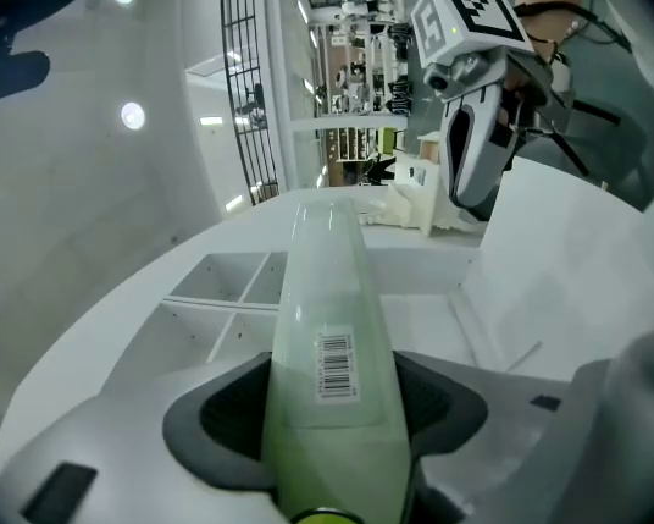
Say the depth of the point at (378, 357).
approximately 3.4 in

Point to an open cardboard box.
no open cardboard box visible

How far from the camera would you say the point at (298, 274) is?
approximately 4.9 in

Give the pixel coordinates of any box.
(331, 307)

